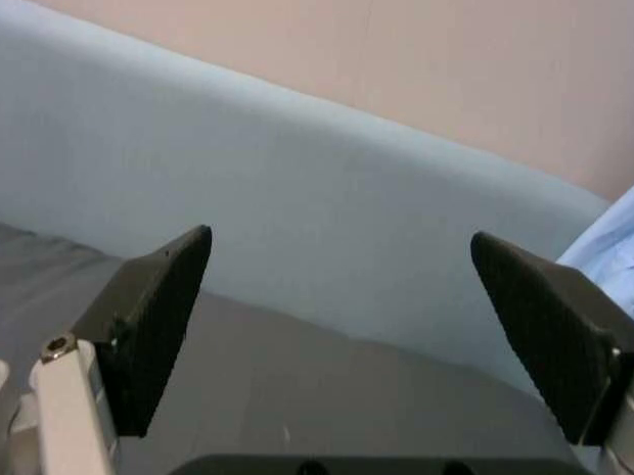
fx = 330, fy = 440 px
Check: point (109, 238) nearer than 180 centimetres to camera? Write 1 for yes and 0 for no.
1
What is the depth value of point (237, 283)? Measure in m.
About 0.81 metres
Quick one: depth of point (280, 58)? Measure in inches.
About 27 inches
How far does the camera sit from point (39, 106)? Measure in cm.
About 72 centimetres
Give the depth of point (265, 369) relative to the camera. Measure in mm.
About 664 millimetres
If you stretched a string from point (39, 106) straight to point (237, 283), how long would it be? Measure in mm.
About 522 millimetres
